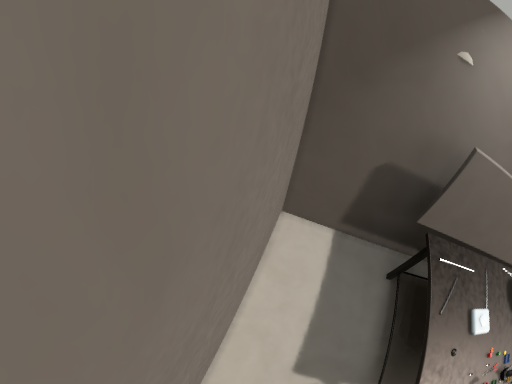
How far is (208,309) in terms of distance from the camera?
52.5 cm

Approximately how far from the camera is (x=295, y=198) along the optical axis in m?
1.911

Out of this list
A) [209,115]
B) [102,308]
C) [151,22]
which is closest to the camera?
[151,22]

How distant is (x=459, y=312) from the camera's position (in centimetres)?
76.3

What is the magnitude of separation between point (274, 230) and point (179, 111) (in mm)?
1881

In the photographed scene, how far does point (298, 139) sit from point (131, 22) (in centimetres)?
130.0

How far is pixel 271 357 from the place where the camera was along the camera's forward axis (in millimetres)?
1238

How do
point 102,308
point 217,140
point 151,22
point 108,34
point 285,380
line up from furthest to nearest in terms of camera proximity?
point 285,380 → point 217,140 → point 102,308 → point 151,22 → point 108,34

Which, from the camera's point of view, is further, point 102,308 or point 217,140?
point 217,140

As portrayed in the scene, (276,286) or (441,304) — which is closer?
(441,304)

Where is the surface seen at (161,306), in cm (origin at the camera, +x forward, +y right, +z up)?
(24.6, -13.4, -16.3)

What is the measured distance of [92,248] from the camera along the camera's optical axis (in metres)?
0.116

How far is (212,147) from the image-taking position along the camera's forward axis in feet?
0.833

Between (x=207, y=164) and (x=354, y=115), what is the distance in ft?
3.935

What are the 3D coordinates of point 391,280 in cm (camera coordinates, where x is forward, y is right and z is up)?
(165.0, 134.8, -88.0)

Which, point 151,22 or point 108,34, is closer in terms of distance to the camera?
point 108,34

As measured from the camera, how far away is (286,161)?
1067mm

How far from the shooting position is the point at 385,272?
1.709 m

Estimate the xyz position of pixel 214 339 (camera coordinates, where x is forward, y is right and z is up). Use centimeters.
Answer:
(86.2, -21.0, -74.5)

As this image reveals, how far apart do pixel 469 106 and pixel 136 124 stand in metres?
1.541

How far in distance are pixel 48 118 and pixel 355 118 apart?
1.380 meters

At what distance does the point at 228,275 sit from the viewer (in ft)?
2.077

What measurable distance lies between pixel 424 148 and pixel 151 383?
5.528 ft
